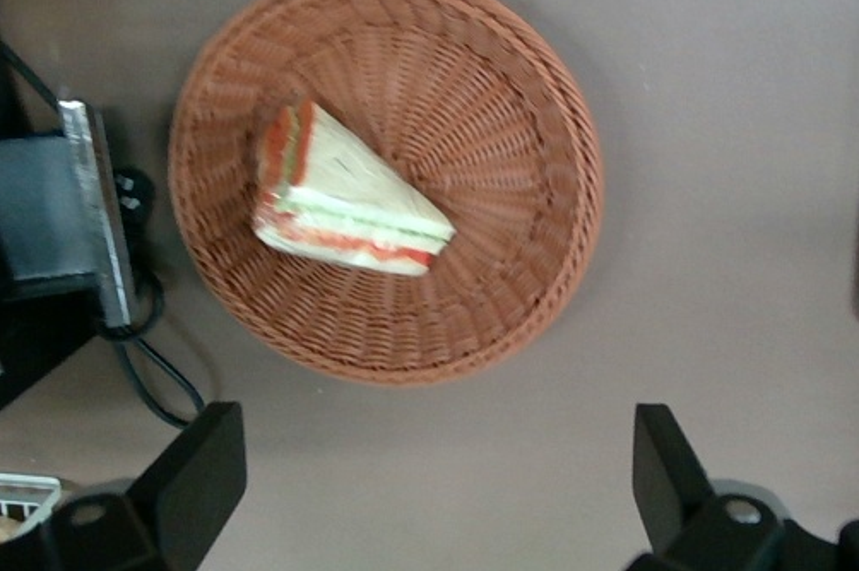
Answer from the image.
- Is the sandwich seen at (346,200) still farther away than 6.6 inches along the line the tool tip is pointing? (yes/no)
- Yes
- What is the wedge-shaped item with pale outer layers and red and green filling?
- It is a sandwich.
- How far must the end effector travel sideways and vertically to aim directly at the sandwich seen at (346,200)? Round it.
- Left 3 inches, up 1 inch
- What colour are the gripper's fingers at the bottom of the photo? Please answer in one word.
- Black
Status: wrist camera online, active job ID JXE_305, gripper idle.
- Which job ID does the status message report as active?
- Job ID JXE_305
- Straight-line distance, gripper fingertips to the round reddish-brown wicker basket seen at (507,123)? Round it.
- 13 inches
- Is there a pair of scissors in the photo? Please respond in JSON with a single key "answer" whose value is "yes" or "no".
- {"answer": "no"}
